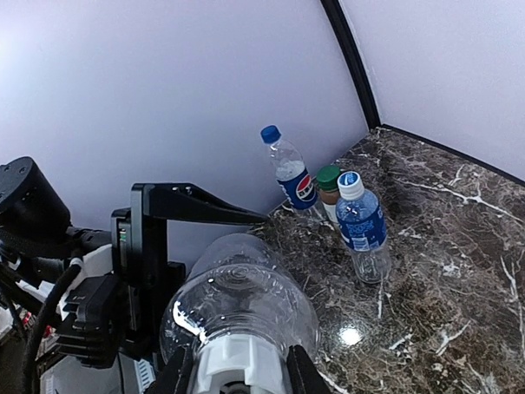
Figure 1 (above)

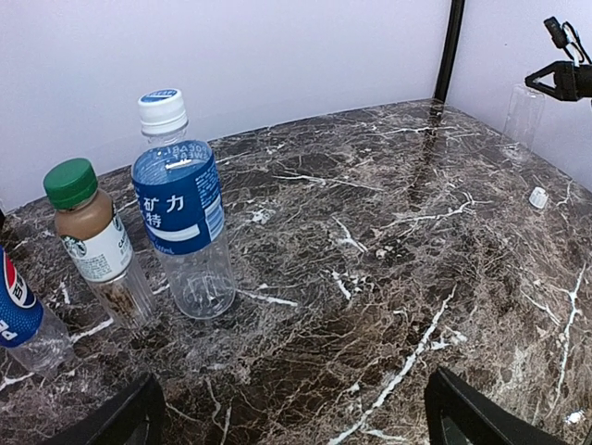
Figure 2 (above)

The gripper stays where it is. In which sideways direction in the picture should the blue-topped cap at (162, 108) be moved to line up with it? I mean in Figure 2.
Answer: right
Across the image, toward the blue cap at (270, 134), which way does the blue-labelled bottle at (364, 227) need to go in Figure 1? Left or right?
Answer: left
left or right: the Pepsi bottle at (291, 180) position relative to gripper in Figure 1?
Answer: right
